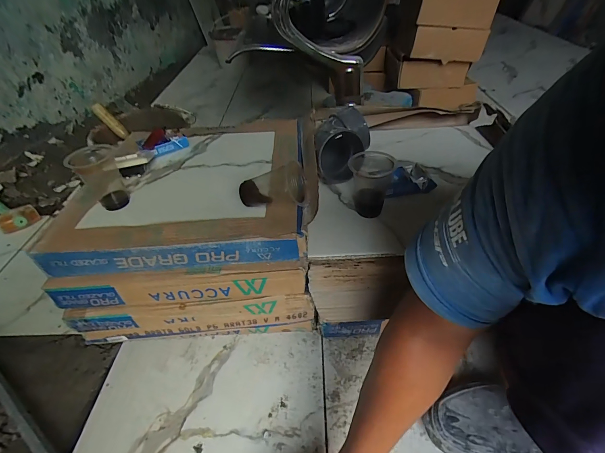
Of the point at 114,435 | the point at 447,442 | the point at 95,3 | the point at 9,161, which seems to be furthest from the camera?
the point at 95,3

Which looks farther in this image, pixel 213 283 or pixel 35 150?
pixel 35 150

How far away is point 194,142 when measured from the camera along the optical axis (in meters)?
0.715

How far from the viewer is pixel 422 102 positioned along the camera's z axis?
1.359m

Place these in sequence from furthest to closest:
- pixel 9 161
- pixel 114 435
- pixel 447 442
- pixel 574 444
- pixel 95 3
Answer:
1. pixel 95 3
2. pixel 9 161
3. pixel 114 435
4. pixel 447 442
5. pixel 574 444

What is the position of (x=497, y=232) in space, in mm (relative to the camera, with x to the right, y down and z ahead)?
(122, 4, 201)

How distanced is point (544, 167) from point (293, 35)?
0.741 meters

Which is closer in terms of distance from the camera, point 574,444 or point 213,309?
point 574,444

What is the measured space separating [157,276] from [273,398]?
28.4 cm

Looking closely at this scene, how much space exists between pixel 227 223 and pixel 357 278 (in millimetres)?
216

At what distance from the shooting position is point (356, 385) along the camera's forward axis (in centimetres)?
55.5

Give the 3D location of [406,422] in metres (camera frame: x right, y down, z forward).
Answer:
(0.118, 0.223, 0.363)

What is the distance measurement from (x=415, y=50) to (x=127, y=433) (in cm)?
136.5

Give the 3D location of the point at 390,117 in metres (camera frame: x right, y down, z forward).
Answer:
(0.206, -0.256, 0.752)

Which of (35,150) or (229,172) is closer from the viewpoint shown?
(229,172)

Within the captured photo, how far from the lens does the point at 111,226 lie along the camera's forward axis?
52.6cm

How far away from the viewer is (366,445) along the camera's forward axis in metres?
0.370

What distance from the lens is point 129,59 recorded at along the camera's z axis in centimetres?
201.3

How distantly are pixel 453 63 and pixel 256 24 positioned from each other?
73.9 centimetres

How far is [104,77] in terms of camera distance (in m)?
1.828

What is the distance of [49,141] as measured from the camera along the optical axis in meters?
1.484

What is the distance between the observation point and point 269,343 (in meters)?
0.624

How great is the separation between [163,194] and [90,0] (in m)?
1.906
